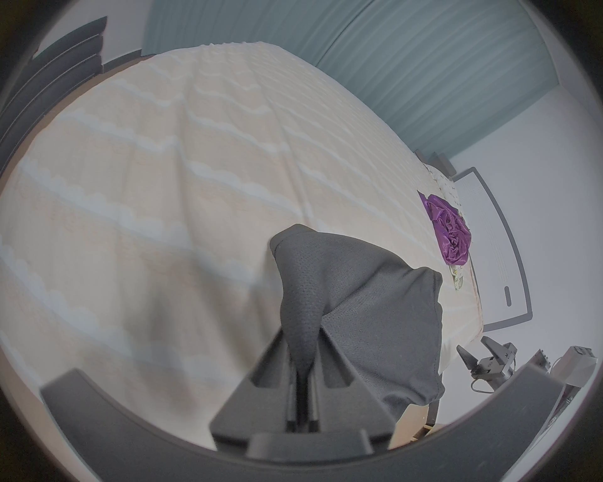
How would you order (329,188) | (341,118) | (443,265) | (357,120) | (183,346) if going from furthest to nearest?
(357,120), (443,265), (341,118), (329,188), (183,346)

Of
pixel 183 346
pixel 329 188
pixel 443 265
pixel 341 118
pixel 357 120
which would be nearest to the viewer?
pixel 183 346

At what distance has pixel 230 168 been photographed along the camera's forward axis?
14.0 centimetres

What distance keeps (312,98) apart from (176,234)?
1.516ft

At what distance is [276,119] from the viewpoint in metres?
0.20

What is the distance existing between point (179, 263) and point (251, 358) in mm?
79

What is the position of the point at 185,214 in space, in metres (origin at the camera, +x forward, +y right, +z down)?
(0.104, -0.085, -0.020)

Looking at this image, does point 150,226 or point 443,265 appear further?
point 443,265

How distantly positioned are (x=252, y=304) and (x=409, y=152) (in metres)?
1.33

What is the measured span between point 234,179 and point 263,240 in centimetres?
6.3

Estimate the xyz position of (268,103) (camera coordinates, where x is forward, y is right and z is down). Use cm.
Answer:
(21.5, -5.3, -22.7)

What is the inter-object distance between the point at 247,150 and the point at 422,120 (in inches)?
73.56

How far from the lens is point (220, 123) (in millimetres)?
152

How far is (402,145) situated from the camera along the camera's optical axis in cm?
89.9

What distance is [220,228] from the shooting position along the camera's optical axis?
116 mm

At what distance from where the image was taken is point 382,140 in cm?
55.7

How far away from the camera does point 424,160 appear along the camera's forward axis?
4.453ft

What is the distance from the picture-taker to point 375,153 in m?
0.40

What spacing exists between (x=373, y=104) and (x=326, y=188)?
5.092 ft

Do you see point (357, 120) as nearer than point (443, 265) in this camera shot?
No

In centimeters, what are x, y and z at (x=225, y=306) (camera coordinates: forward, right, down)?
(9.8, -5.0, 4.3)

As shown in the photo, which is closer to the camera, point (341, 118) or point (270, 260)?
point (270, 260)

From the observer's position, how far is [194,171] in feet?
0.39
